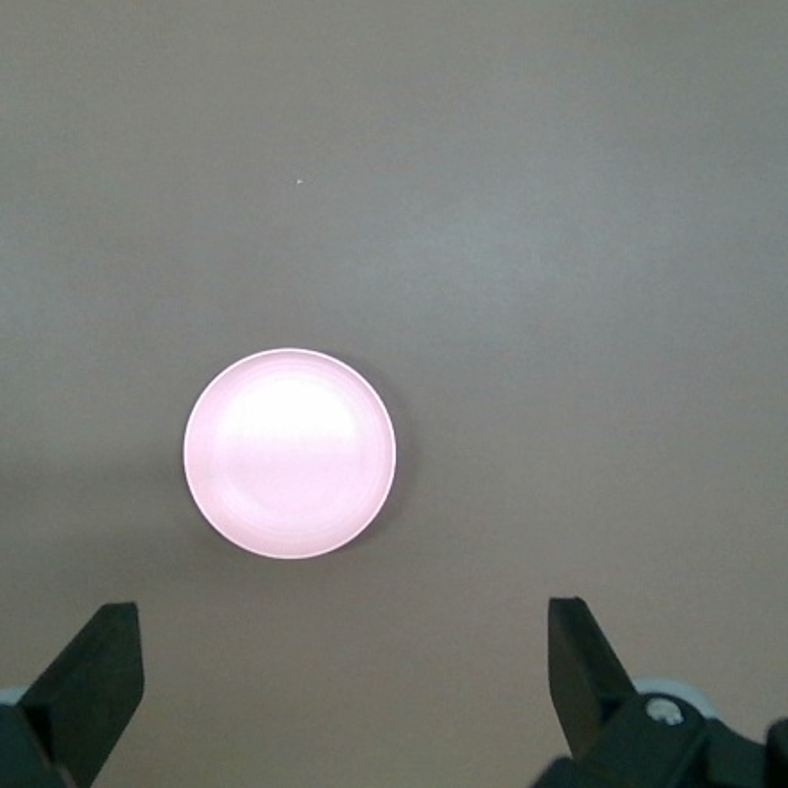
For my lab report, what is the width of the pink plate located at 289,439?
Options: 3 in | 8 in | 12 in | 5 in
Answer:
8 in
